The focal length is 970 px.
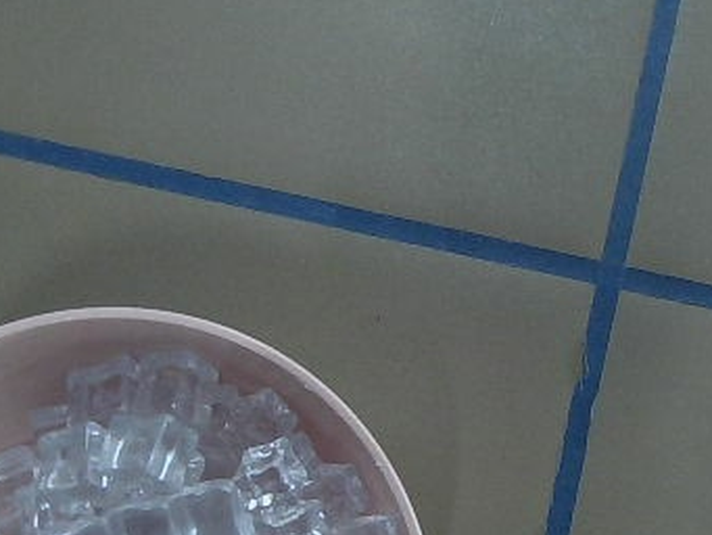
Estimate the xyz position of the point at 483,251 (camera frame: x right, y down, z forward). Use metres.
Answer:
(0.053, -0.007, 0.398)

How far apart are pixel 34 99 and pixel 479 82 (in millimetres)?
185

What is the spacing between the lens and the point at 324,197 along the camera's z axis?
407 mm

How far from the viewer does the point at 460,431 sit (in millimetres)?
387

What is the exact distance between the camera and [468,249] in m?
0.399

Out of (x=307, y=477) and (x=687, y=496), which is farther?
(x=687, y=496)

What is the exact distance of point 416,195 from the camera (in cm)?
40.4

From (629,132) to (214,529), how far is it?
0.230 meters

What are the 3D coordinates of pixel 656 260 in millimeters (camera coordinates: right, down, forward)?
(124, -3, 391)

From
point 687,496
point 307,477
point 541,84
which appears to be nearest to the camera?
point 307,477

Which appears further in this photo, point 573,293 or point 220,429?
point 573,293

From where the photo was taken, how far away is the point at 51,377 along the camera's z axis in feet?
1.137

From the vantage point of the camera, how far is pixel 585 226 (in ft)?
1.299

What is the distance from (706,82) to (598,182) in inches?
2.49

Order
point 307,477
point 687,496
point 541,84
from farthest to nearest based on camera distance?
point 541,84 → point 687,496 → point 307,477

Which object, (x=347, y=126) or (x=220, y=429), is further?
(x=347, y=126)

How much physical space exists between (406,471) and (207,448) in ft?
0.286

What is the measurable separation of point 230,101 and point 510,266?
136mm

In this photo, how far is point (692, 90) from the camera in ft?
1.315

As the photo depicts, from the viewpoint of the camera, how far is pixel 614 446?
1.250ft

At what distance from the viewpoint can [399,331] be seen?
39.6 cm

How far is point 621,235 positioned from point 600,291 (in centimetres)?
2.5

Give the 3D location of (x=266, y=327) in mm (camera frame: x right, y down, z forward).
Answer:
(-36, 25, 401)
